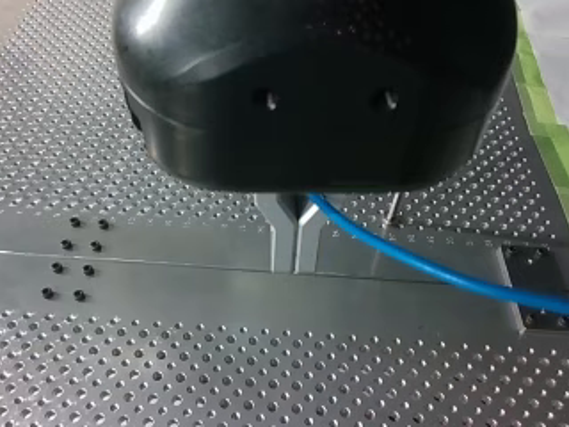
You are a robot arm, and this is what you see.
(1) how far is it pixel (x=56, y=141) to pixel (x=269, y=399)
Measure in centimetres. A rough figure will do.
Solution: 41cm
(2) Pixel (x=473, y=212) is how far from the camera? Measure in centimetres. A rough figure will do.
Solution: 61cm
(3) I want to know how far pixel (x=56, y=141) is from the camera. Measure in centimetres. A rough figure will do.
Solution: 65cm
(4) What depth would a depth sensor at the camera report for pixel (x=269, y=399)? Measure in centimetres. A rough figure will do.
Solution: 45cm
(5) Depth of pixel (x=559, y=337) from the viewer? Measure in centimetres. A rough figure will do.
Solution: 51cm
